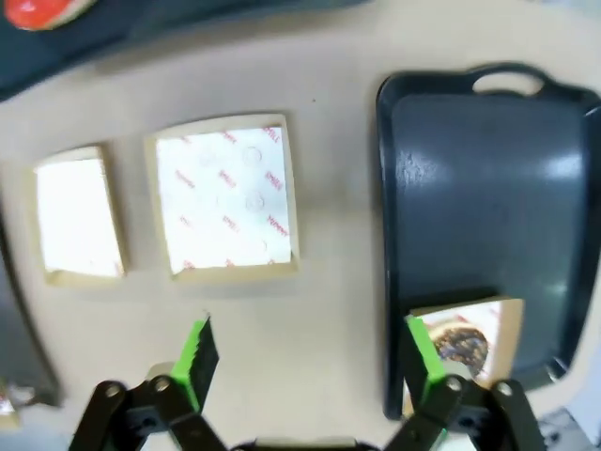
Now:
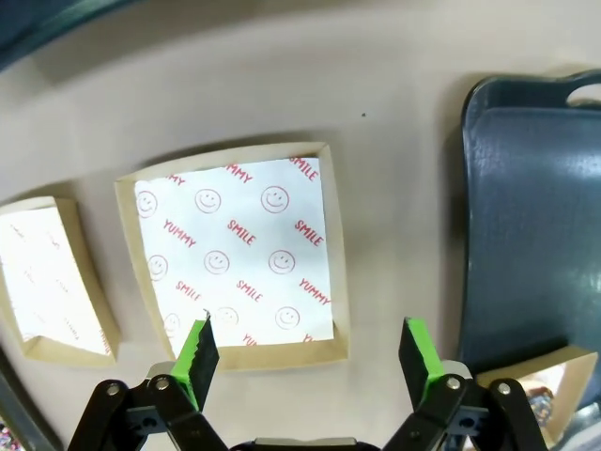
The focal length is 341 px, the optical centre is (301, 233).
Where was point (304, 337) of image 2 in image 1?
[269, 261]
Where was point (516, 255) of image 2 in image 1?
[435, 207]
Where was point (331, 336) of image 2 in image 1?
[288, 260]
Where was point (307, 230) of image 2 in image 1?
[273, 178]
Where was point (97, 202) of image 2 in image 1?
[127, 156]
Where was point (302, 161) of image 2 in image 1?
[271, 129]
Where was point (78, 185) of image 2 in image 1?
[115, 143]
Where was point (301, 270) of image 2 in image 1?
[268, 209]
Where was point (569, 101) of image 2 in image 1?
[475, 88]
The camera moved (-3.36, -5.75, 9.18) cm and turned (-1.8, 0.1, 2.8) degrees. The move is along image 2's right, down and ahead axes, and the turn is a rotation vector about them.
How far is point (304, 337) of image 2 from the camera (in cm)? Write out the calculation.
Match in image 1: (269, 261)
Lens distortion: small
Corrected for the turn = (269, 261) rotated by (1.8, -0.1, -2.8) degrees = (270, 252)
Parallax in y = 252 - 337 = -85 px
Pixels from centre = 252 - 233 = 19 px
Depth = (focal length * move down - pixels from centre * move ahead) / parallax = (341 * (-5.75) - 19 * 9.18) / (-85) = (-1960.75 - 174.42) / (-85) = -2135.17 / (-85) = 25.1 cm
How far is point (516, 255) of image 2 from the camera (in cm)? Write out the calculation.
Match in image 1: (435, 207)
Lens distortion: too large to triangulate
Depth ≈ 21.9 cm
